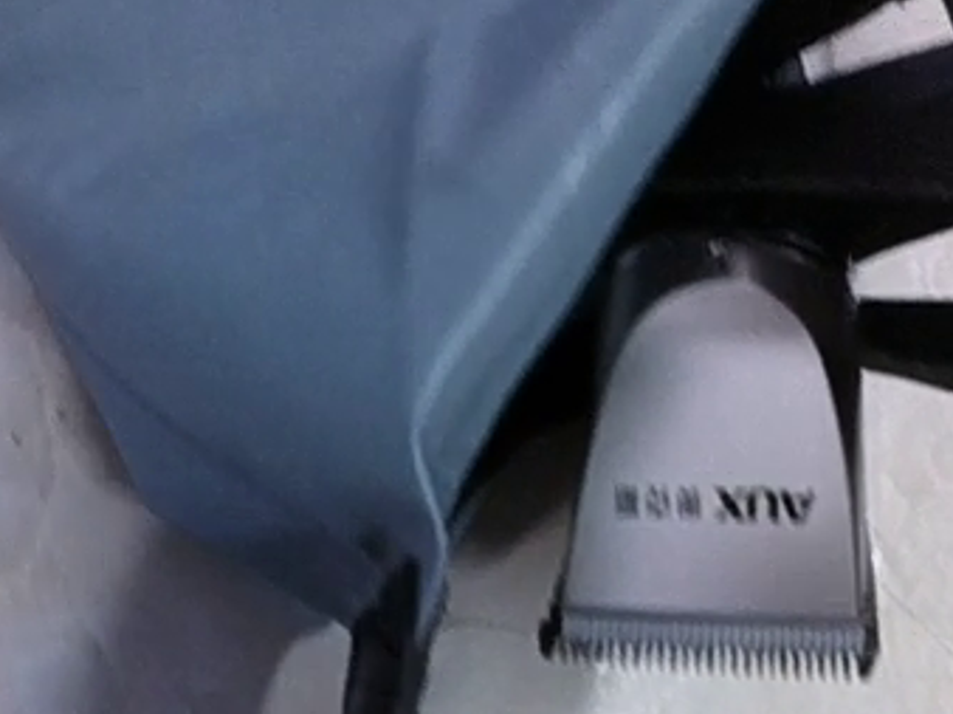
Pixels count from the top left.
Operator: Against the clipper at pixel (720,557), is the grey pouch down or up in the picture?
Options: down | up
Robot: up
Operator: Please say whether the clipper appears left or right of the grey pouch in the photo.
Options: left | right
Robot: right
Operator: Check this for me: is the clipper wider than 0.7 inches?
Options: No | Yes
Robot: Yes
